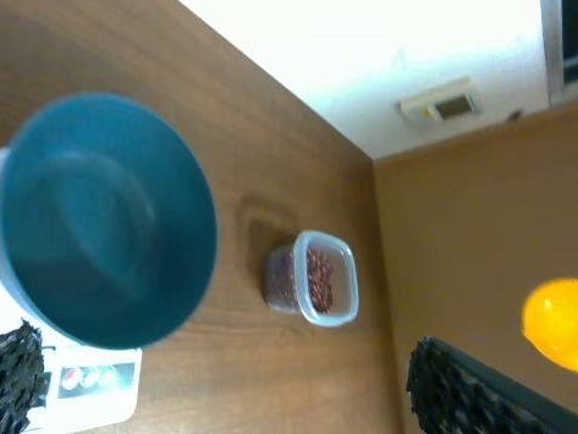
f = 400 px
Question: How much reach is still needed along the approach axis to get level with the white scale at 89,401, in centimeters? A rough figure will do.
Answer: Looks like 14 cm.

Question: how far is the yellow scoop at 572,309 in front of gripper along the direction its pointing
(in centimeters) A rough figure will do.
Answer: It's 17 cm.

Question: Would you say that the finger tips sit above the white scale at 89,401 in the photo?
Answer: Yes.

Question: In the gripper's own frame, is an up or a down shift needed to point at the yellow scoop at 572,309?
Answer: The gripper should go down.

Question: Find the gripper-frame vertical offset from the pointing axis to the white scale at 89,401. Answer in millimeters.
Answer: You'd move 192 mm down.

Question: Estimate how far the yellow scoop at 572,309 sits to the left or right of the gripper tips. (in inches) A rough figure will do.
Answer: It comes to 10 in to the right.

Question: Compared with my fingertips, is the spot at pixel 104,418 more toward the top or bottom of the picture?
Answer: The spot at pixel 104,418 is nearer the bottom of the picture than the fingertips.

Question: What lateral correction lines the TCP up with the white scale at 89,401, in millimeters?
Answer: About 110 mm to the left.

